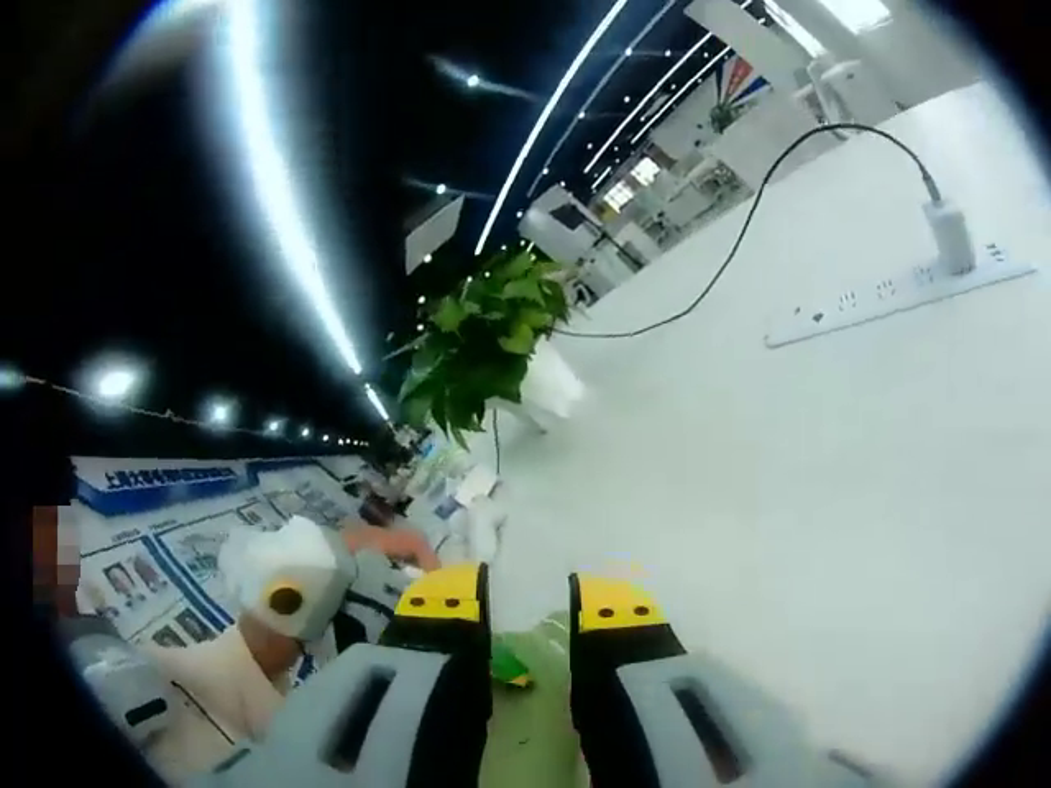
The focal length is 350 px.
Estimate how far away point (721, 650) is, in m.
0.13
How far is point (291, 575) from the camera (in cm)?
13.9
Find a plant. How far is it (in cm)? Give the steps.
Location: (472, 352)
Endpoints: (435, 305), (524, 376)
Size in pixels = √((524 - 435)² + (376 - 305)²) = 114 px
Actual size ≈ 18.1 cm
Depth = focal length · actual size / size in pixels = 350 · 18.1 / 114 = 55.6 cm
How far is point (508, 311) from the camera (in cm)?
49.4
